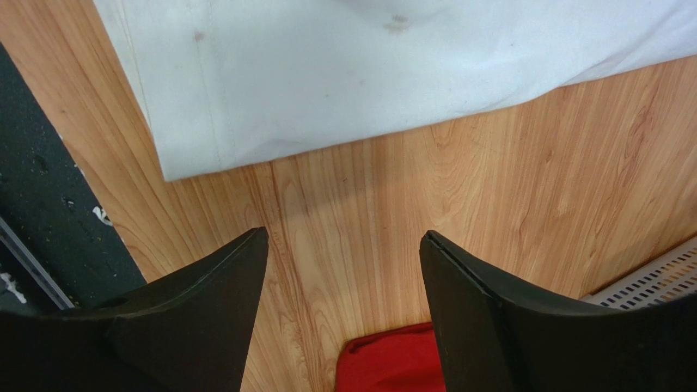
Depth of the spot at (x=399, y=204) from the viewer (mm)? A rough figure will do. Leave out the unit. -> 208
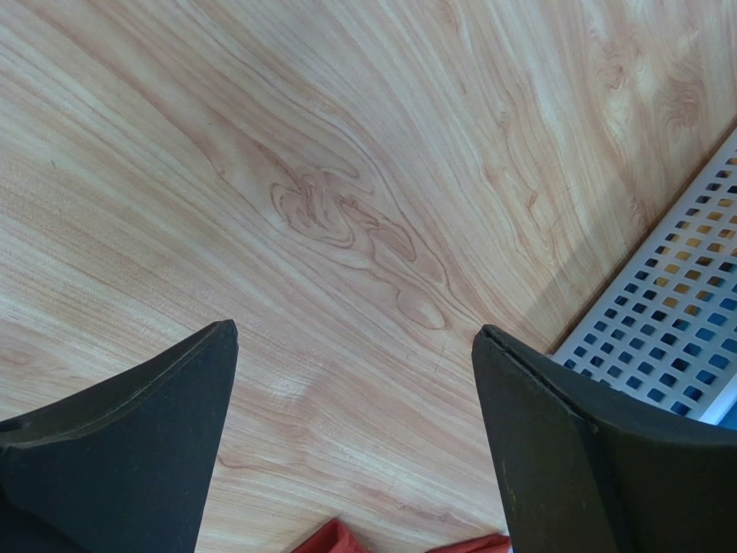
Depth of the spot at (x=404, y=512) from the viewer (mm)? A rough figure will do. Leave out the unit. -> 333
